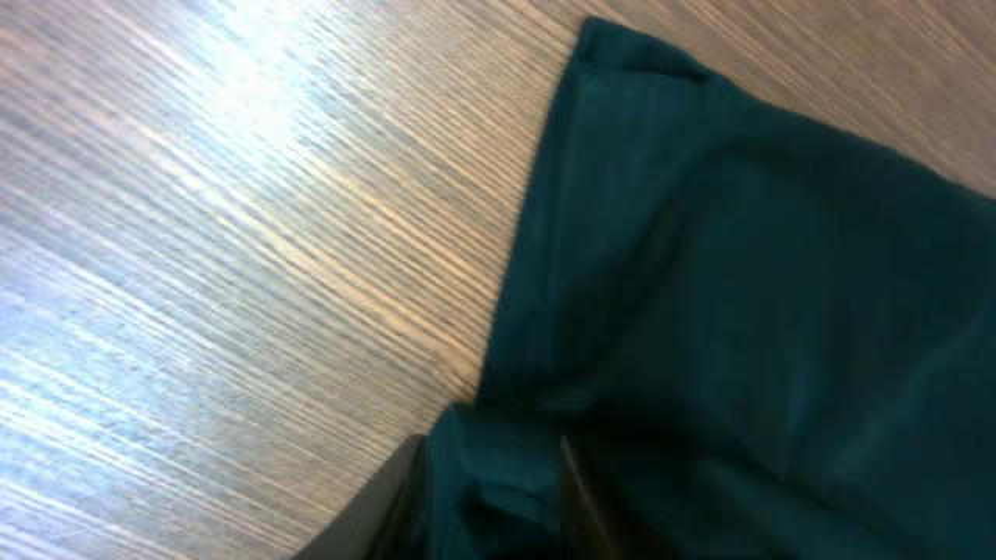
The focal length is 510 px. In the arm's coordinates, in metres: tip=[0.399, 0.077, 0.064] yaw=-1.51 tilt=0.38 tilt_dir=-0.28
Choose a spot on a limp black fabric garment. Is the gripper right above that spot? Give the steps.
Limp black fabric garment: at (744, 316)
Going straight down, the gripper lands at: (466, 359)
Gap right in the image ≈ 0.099 m
Gap up in the image ≈ 0.014 m
Image right, in the arm's axes = (cos(yaw), sin(yaw)) = (cos(-1.51), sin(-1.51)) = (0.061, -0.998)
Image up, in the arm's axes = (-sin(yaw), cos(yaw)) = (0.998, 0.061)
Move = gap right · image right + gap up · image up = 0.099 · (0.061, -0.998) + 0.014 · (0.998, 0.061) = (0.020, -0.098) m
Target = tip + move = (0.399, 0.077) + (0.020, -0.098) = (0.419, -0.021) m
Length of the move = √(0.020² + (-0.098)²) = 0.100 m
Lined up (within 0.02 m)? 0.100 ≥ 0.02, so no
